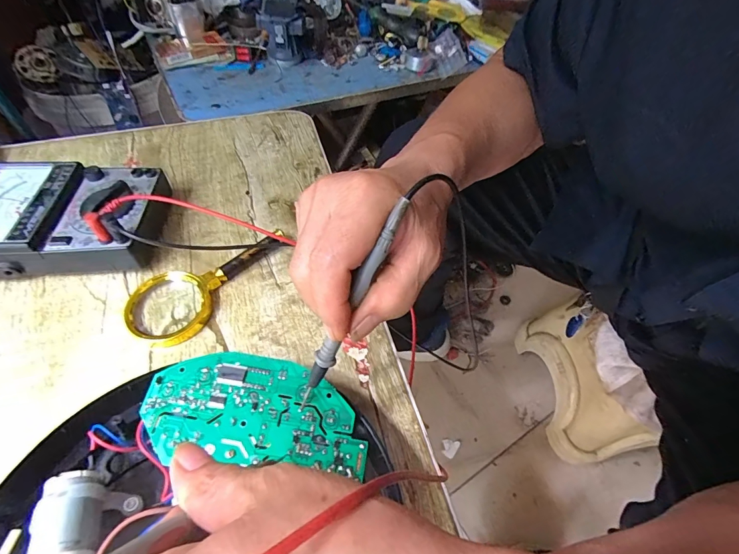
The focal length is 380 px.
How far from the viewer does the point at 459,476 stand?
2.285 feet

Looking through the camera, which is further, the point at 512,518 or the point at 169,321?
the point at 512,518

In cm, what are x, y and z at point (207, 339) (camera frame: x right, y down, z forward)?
(-13.5, 5.2, 31.9)

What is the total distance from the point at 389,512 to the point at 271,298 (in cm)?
25.5

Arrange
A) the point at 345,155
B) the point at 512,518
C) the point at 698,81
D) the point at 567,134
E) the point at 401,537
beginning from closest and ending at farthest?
the point at 401,537 → the point at 698,81 → the point at 567,134 → the point at 512,518 → the point at 345,155

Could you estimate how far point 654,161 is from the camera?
0.911 ft

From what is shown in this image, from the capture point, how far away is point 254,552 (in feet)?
0.335

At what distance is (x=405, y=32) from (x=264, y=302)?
571 mm

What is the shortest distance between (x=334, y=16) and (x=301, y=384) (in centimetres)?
73.5

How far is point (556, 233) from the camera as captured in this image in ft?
1.444

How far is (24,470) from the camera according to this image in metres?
0.217

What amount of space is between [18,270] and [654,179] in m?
0.527

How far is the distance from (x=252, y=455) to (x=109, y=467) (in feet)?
0.302

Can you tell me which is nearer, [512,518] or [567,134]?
[567,134]

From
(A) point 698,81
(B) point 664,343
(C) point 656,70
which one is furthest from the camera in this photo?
(B) point 664,343

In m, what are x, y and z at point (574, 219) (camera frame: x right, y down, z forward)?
(0.230, -0.065, 0.431)

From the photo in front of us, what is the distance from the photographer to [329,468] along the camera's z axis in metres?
0.235

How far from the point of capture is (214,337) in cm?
31.9

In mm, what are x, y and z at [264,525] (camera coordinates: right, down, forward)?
(-30, 71, 110)

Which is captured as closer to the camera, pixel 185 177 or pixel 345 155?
pixel 185 177

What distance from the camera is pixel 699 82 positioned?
21.6cm

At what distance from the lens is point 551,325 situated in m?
0.748

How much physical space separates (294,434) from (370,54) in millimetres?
655
